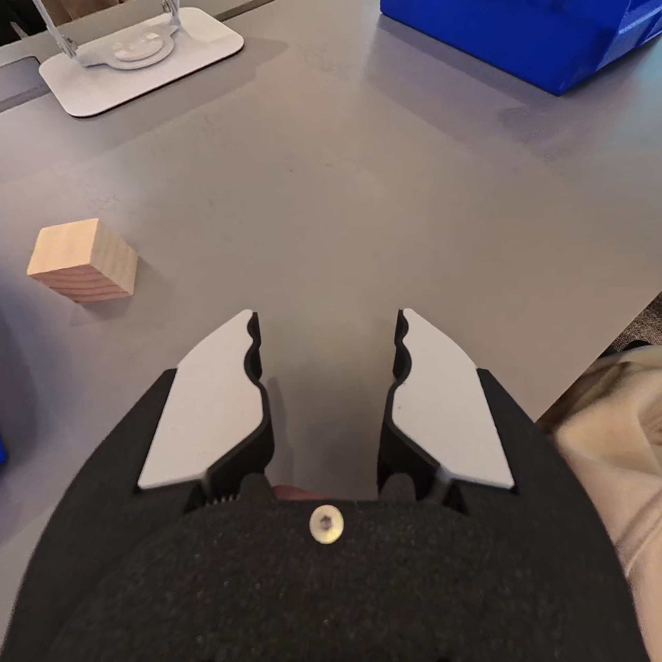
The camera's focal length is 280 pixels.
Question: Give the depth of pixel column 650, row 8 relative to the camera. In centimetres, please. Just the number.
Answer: 22.6

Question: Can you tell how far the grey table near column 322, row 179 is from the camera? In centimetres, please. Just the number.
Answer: 24.4

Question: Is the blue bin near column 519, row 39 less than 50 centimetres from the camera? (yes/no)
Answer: yes

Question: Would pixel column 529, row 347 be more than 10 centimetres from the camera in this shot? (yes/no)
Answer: yes

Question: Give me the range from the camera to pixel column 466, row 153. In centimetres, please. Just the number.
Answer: 24.6

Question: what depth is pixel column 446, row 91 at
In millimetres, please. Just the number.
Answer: 285

